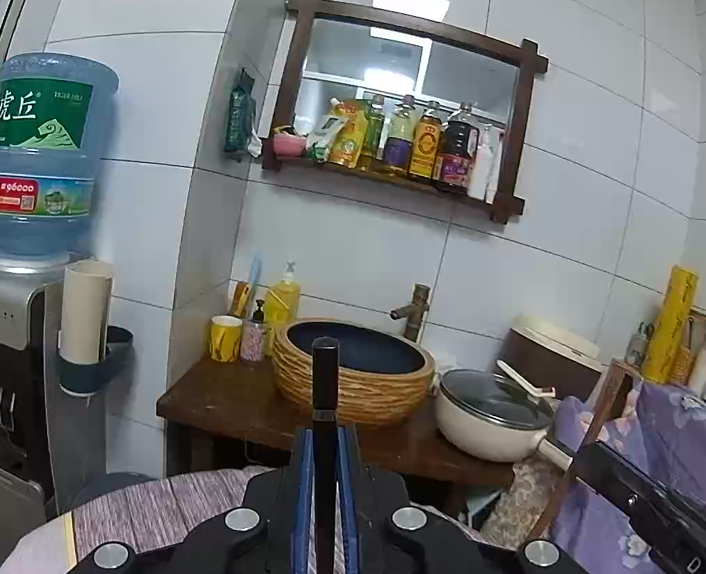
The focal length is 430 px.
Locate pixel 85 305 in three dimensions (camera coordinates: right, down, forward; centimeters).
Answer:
(-44.3, 2.1, 61.1)

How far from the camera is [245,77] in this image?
2.934 feet

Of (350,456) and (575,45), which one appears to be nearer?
(350,456)

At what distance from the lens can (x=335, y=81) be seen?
112.8 centimetres

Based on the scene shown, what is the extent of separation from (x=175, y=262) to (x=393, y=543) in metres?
0.835

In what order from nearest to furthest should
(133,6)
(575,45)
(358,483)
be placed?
(358,483) → (133,6) → (575,45)

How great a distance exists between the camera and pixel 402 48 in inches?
43.37

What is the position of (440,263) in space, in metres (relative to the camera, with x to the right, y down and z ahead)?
(0.251, -0.070, 1.210)

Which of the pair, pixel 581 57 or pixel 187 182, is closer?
pixel 187 182

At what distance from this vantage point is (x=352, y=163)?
3.542 feet

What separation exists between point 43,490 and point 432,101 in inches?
52.63

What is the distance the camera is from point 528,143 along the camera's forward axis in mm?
1145

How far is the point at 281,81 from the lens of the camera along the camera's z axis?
3.609 ft

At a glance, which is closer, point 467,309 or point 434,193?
point 434,193

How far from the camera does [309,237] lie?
120.1 cm

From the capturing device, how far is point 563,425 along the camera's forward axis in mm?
851

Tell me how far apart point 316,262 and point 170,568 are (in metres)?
1.161

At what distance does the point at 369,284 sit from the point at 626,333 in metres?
0.901

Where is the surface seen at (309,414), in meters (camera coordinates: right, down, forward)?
(-0.092, 0.275, 0.895)

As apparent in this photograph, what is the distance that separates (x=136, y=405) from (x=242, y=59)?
2.761 feet

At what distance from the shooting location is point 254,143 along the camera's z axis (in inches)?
36.33

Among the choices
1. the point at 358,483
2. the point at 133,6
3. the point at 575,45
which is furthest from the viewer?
the point at 575,45

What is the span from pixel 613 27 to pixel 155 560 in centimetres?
166.4
